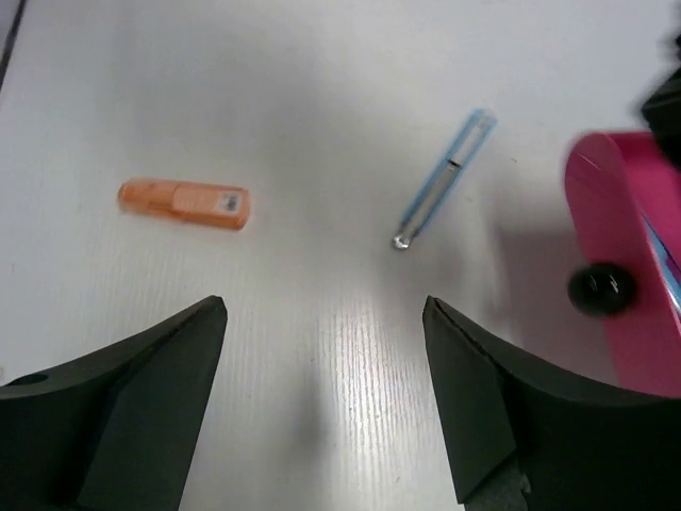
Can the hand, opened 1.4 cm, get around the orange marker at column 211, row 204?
No.

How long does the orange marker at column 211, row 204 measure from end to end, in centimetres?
8.6 cm.

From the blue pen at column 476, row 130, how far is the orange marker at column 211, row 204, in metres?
0.217 m.

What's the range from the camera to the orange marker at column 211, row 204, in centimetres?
27.2 cm.

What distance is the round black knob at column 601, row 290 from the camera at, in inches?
8.2 in.

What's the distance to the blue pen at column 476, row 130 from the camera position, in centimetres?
33.8 cm.

